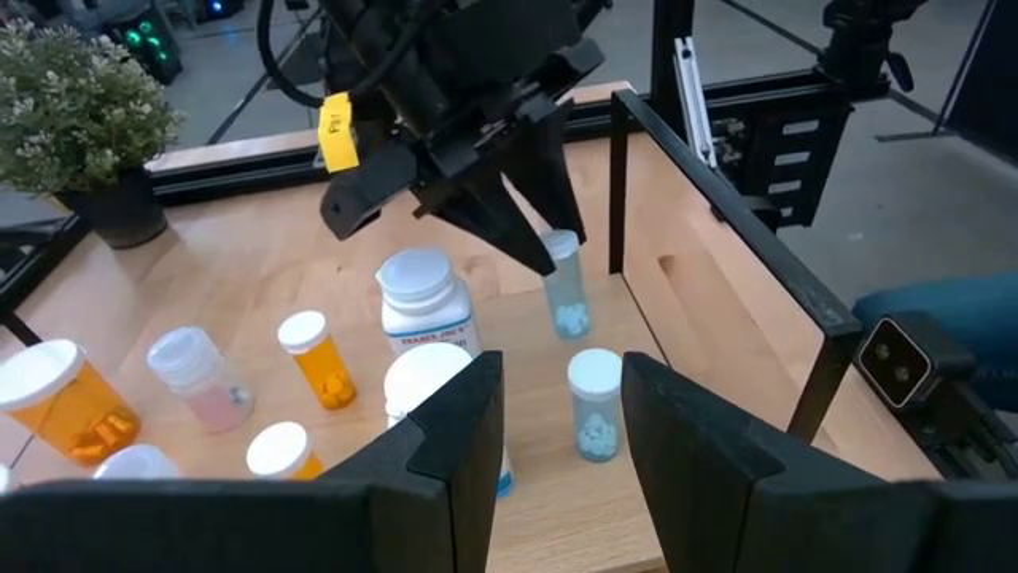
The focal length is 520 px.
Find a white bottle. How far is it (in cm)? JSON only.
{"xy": [425, 295], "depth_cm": 26.4}
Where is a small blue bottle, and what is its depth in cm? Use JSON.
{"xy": [563, 284], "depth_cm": 29.3}
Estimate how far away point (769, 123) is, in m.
0.660
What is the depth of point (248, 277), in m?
0.512
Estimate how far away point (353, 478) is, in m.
0.057
